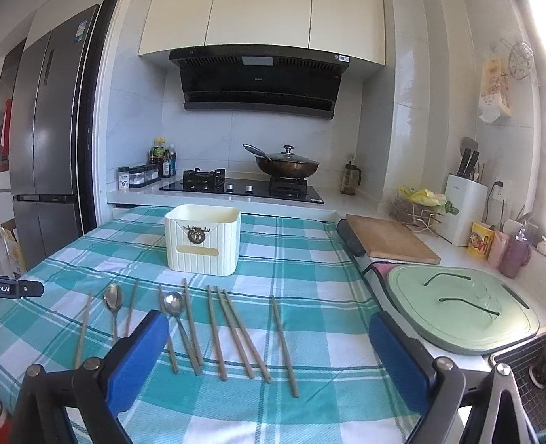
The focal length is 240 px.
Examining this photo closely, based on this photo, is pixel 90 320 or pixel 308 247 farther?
pixel 308 247

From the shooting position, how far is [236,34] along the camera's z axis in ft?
2.973

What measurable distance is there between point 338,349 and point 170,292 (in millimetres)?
308

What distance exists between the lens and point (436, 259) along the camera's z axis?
0.523 m

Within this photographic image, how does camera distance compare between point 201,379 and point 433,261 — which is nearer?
point 201,379

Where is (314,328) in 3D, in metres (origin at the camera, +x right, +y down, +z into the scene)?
(0.072, 0.182, 0.387)

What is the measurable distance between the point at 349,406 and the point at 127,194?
1.111 metres

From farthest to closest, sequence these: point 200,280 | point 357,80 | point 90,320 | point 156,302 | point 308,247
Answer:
point 357,80 > point 308,247 > point 200,280 > point 156,302 > point 90,320

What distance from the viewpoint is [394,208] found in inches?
36.78

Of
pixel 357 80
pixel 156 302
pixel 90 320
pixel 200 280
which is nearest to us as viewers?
pixel 90 320

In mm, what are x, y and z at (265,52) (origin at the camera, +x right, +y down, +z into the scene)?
(-31, -807, 952)

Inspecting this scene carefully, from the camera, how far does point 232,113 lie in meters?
1.388

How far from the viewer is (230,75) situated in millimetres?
1147

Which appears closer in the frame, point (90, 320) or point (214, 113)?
point (90, 320)

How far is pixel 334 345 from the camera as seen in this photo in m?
0.349

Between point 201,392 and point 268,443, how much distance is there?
0.356 ft

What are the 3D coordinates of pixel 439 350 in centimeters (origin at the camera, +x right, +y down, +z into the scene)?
(24.1, 17.7, 25.0)

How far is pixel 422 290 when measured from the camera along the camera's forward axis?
0.380m

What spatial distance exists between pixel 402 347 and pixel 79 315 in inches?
19.09

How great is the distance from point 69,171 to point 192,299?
1024 millimetres

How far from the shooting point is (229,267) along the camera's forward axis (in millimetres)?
526

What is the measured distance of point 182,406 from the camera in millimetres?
214

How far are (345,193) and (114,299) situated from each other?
4.161 feet
